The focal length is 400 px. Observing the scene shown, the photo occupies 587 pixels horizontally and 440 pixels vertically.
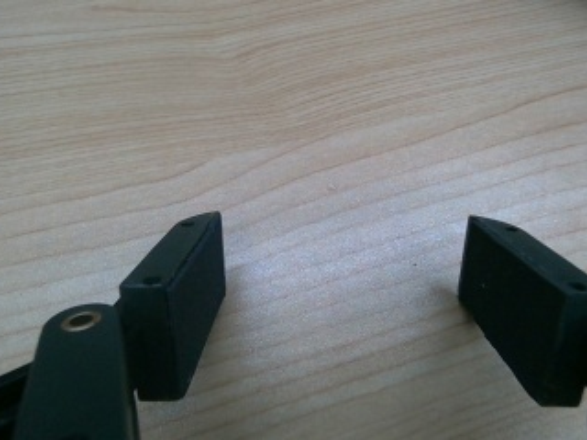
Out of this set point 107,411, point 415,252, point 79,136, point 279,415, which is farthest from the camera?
point 79,136

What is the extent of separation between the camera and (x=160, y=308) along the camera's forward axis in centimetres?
6.6

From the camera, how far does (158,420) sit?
94 mm

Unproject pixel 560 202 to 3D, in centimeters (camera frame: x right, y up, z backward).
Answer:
(8.4, 0.5, -12.2)

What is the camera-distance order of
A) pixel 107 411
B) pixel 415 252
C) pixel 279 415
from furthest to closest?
pixel 415 252 > pixel 279 415 > pixel 107 411

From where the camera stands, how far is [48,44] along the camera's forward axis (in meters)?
0.160

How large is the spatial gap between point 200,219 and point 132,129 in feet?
0.219

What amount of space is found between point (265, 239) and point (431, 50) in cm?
10.5

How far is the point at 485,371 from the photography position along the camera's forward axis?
0.099 m

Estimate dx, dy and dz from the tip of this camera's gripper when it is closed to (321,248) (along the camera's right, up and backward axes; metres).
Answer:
(-0.005, -0.001, -0.002)

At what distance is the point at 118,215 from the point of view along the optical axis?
12.2cm

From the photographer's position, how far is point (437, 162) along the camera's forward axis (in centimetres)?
13.0

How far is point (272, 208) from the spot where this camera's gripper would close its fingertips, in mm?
24

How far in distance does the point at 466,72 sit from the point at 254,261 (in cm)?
11.1

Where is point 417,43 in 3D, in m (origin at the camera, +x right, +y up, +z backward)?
(0.050, 0.072, -0.160)

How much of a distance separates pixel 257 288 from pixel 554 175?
0.103 metres

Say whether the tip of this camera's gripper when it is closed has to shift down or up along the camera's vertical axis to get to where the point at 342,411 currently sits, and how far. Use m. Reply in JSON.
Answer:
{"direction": "down", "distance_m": 0.038}

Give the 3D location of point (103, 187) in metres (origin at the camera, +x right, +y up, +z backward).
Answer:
(-0.060, 0.010, -0.126)

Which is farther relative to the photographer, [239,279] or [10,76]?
[10,76]

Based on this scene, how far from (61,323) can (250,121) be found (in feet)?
0.307

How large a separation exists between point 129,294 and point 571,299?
0.071 meters

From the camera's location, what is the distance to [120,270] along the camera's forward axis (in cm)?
11.3

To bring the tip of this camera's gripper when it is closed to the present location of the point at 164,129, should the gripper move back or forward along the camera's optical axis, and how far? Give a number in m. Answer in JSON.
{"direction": "forward", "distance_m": 0.025}

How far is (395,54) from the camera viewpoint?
0.513 feet

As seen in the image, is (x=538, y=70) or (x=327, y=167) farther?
(x=538, y=70)

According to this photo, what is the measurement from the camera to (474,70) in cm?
15.2
